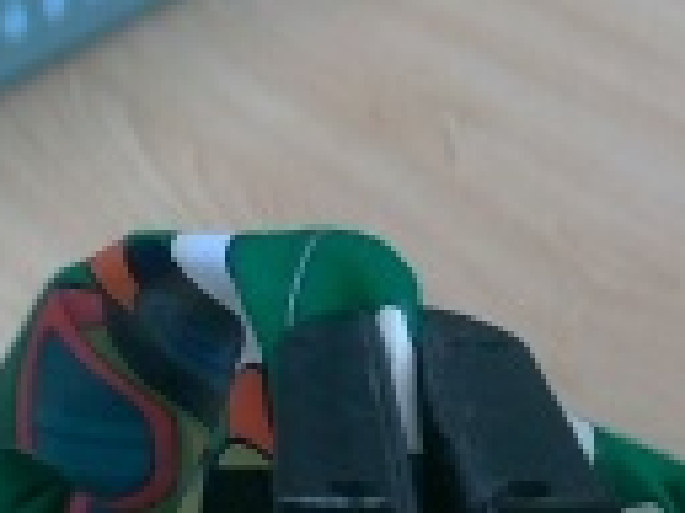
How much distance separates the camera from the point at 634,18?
39.5 centimetres

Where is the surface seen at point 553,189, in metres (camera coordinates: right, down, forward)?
(0.059, -0.018, 0.334)

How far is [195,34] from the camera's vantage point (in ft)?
1.255

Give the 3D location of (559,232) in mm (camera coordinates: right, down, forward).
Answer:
(59, -6, 321)

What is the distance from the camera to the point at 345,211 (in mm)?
325

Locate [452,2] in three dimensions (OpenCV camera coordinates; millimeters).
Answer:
(36, -85, 399)

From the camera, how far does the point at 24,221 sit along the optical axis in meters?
0.318

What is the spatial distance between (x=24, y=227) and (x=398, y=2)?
154 mm

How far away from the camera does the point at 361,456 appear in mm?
83

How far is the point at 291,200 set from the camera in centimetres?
32.7

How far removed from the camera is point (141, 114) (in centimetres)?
35.2

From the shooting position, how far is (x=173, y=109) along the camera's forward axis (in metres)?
0.355

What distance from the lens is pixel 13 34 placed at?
0.348 meters
